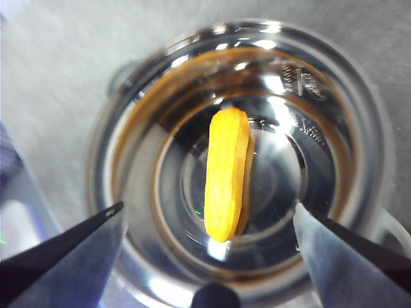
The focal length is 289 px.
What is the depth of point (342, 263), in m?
0.090
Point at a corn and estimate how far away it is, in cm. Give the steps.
Position in the image: (226, 174)
Edge pixels: (221, 242), (231, 107)
Apparent size = √((231 − 221)² + (242 − 107)²) = 135 px
True size ≈ 12.9 cm
Depth = focal length × true size ÷ apparent size = 289 × 12.9 ÷ 135 = 27.6 cm
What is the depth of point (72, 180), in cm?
43.0
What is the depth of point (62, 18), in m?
0.586
